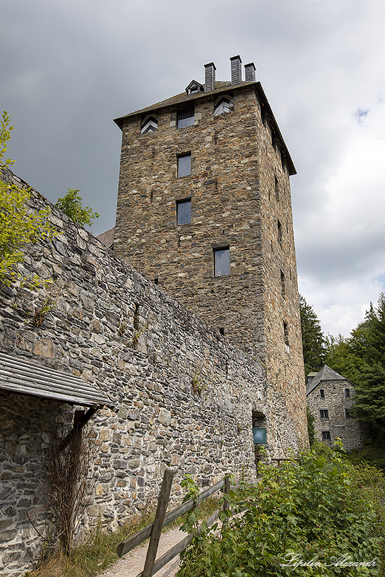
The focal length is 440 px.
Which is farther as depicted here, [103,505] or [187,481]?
[103,505]

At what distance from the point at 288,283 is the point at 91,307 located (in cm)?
1134

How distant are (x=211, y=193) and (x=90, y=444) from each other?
34.5 ft

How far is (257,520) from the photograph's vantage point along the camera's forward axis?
4.53m

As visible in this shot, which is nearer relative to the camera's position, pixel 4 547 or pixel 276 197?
pixel 4 547

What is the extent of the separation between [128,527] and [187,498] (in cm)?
190

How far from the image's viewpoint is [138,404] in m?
6.56

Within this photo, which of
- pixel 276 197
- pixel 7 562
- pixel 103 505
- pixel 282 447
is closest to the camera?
pixel 7 562

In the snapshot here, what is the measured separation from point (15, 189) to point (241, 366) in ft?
25.2

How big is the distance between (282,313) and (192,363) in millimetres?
6908

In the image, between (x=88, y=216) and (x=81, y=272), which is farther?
(x=88, y=216)

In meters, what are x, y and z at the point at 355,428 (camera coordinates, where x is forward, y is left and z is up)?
(30.92, -11.48, -9.89)

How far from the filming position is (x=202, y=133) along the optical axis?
15.3 meters

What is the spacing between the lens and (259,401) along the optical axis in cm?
1181

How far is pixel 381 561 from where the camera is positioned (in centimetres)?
523

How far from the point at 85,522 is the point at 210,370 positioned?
15.0 ft

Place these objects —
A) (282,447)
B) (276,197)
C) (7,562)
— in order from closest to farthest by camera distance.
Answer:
(7,562) → (282,447) → (276,197)

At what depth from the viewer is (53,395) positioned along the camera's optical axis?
4.07 meters

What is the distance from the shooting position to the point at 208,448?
28.6 ft

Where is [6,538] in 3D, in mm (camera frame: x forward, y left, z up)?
(4031, 1715, -2299)

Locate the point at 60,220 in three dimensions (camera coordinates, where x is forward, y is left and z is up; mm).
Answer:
(5637, 1696, 871)

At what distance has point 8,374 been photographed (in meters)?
3.80

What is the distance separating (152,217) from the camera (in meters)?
15.0
